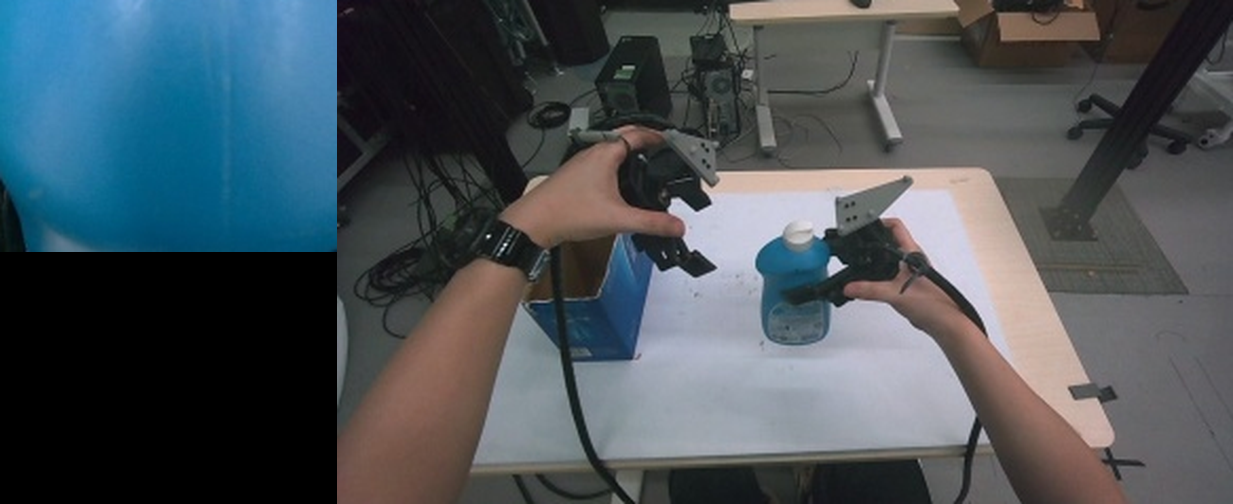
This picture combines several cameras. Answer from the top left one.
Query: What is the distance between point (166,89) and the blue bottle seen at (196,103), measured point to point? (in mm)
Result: 4 millimeters.
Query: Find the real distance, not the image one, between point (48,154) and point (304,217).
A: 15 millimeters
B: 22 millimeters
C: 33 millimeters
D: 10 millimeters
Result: C: 33 millimeters
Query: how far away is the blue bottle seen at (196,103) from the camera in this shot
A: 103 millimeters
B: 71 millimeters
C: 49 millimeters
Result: C: 49 millimeters
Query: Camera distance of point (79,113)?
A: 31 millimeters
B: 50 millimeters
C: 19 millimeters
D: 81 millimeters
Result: B: 50 millimeters
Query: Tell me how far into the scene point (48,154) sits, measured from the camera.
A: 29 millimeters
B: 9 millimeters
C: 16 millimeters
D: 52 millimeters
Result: D: 52 millimeters
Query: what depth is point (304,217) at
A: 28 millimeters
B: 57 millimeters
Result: B: 57 millimeters
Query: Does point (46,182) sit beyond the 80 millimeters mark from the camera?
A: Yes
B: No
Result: B: No
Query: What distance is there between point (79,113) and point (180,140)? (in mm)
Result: 12 millimeters.
